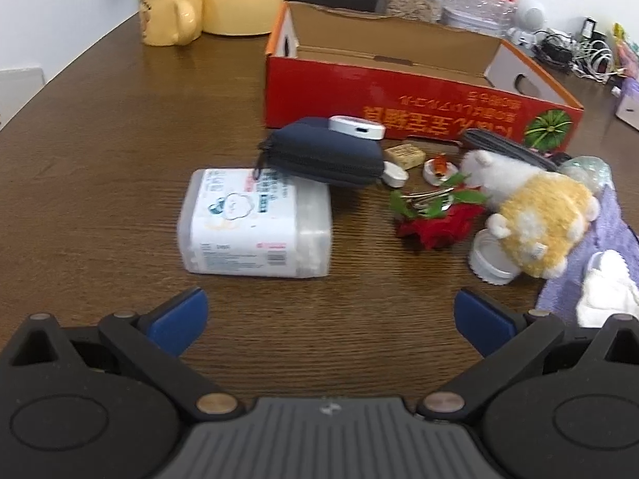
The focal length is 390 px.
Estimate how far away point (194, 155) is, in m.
0.308
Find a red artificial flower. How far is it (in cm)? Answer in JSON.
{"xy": [437, 233], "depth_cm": 23.8}
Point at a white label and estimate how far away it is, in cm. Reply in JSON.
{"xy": [243, 231], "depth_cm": 19.8}
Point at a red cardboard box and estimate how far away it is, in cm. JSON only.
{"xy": [431, 81], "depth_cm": 32.2}
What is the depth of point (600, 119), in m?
0.544
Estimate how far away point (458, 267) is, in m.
0.253
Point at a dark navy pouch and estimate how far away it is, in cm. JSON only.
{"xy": [304, 149], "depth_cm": 21.2}
